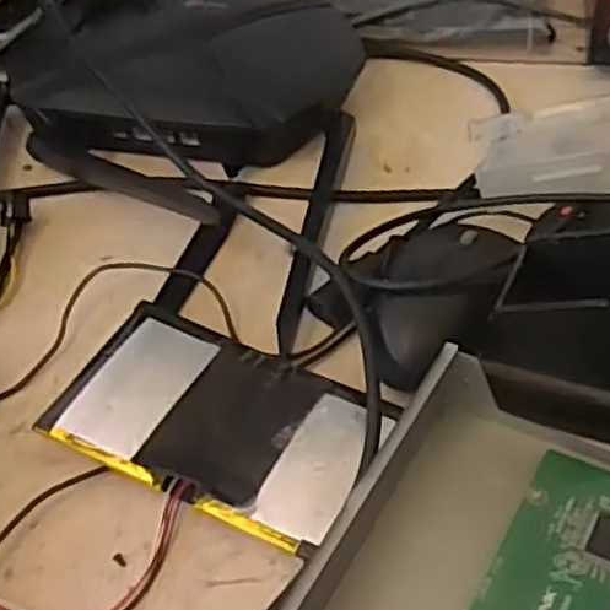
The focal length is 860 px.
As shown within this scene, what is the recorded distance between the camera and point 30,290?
1.552 feet

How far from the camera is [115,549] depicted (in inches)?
14.17

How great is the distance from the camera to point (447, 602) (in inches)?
13.51

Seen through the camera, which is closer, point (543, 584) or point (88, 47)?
point (543, 584)

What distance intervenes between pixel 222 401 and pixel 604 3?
34.8 cm

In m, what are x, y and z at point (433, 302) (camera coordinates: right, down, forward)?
(0.061, -0.001, 0.401)

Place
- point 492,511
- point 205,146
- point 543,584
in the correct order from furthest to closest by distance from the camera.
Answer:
point 205,146, point 492,511, point 543,584

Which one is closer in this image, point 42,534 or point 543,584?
point 543,584

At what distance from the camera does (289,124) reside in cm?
51.1

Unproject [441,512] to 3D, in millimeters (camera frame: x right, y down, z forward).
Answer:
(59, 89, 361)

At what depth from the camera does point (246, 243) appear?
0.485m

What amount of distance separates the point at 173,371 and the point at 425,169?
20.6 cm

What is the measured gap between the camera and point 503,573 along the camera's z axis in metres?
0.324

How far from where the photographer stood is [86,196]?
1.721 feet

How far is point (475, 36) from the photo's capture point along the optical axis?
1.908 feet

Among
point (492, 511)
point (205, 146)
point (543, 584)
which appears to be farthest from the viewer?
point (205, 146)

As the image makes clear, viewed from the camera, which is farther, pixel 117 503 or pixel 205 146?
pixel 205 146

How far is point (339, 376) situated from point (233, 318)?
0.070m

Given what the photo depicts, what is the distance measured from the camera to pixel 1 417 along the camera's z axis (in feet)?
1.368

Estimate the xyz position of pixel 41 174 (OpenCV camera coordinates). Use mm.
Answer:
(-161, -79, 552)

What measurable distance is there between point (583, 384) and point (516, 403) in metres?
0.030

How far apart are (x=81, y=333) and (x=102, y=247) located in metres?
0.063

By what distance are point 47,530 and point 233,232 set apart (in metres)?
0.194
